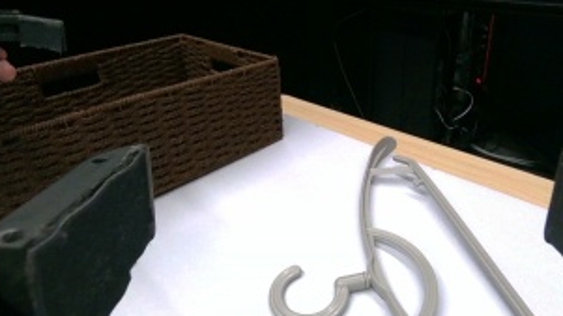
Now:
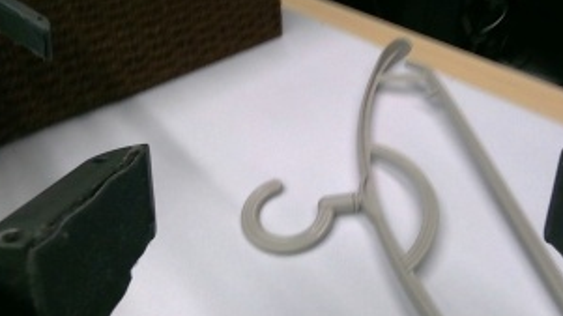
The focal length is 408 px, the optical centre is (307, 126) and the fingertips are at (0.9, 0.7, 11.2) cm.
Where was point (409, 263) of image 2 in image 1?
out of view
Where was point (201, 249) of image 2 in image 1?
out of view
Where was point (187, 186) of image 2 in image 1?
[215, 276]
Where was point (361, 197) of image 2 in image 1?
[371, 275]
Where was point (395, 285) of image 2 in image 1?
out of view
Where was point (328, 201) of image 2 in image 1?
[343, 280]
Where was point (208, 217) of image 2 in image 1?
[238, 302]
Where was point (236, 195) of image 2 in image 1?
[260, 282]
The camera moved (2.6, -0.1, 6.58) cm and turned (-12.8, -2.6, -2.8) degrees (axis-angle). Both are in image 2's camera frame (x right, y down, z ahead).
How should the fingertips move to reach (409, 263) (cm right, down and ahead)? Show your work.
Same point in image 1: out of view, so can't triangulate
Depth by eye ~ 25.1 cm
Right of the camera = (x - centre x) * depth / focal length = (409 - 307) * 25.1 / 408 = 6.3 cm
Down from the camera = (y - centre y) * depth / focal length = (263 - 126) * 25.1 / 408 = 8.4 cm
From the fingertips = (right, down, depth) - fingertips = (6.3, 8.4, 25.1) - (0.9, 0.7, 11.2) = (5.4, 7.7, 13.9) cm
If I closed now, would that point be between the fingertips? no
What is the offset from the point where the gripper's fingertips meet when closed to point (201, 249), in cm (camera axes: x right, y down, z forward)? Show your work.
Same point in image 1: out of view, so can't triangulate
Depth by eye ~ 27.2 cm
Right of the camera = (x - centre x) * depth / focal length = (201 - 307) * 27.2 / 408 = -7.1 cm
Down from the camera = (y - centre y) * depth / focal length = (249 - 126) * 27.2 / 408 = 8.2 cm
From the fingertips = (right, down, depth) - fingertips = (-7.1, 8.2, 27.2) - (0.9, 0.7, 11.2) = (-8.0, 7.5, 16.0) cm
If I closed now, would that point be between the fingertips? no
